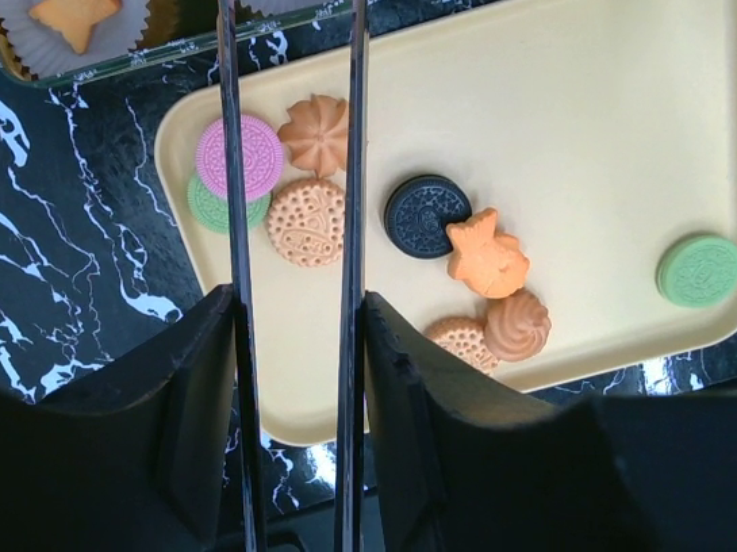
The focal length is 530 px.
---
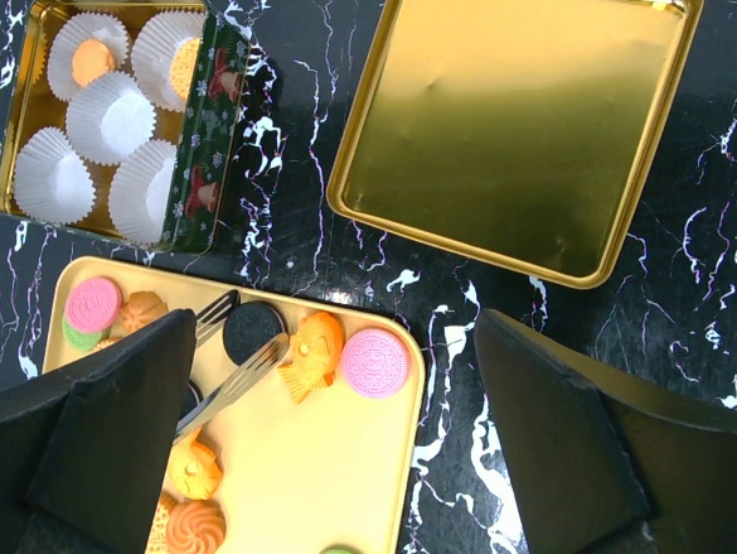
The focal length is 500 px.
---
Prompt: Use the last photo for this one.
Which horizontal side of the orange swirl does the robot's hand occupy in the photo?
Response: right

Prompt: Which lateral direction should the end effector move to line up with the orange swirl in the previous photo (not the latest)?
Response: right

